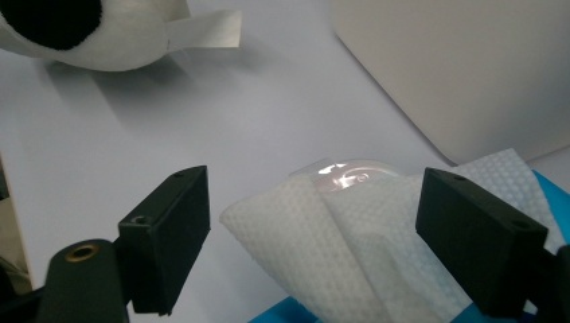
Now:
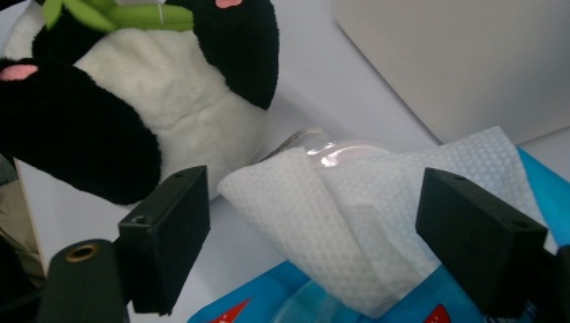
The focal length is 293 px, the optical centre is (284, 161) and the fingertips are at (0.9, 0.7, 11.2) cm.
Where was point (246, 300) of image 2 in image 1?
out of view
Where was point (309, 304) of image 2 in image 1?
out of view
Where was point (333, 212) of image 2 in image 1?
[342, 248]
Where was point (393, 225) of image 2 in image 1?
[405, 256]
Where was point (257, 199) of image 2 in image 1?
[261, 233]
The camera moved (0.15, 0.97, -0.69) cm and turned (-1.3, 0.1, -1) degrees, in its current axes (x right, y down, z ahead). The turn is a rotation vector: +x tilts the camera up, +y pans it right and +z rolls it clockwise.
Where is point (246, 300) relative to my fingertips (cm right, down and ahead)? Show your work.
In image 1: out of view, so can't triangulate
Estimated depth: about 12.3 cm
Right of the camera = (x - centre x) * depth / focal length = (246 - 284) * 12.3 / 293 = -1.6 cm
Down from the camera = (y - centre y) * depth / focal length = (300 - 161) * 12.3 / 293 = 5.8 cm
From the fingertips = (right, down, depth) - fingertips = (-1.6, 5.8, 12.3) - (0.9, 0.7, 11.2) = (-2.5, 5.1, 1.1) cm
Between the fingers? no
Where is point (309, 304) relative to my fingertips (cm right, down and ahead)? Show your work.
In image 1: out of view, so can't triangulate
Estimated depth: about 11.8 cm
Right of the camera = (x - centre x) * depth / focal length = (309 - 284) * 11.8 / 293 = 1.0 cm
Down from the camera = (y - centre y) * depth / focal length = (304 - 161) * 11.8 / 293 = 5.8 cm
From the fingertips = (right, down, depth) - fingertips = (1.0, 5.8, 11.8) - (0.9, 0.7, 11.2) = (0.1, 5.1, 0.6) cm
Between the fingers? no
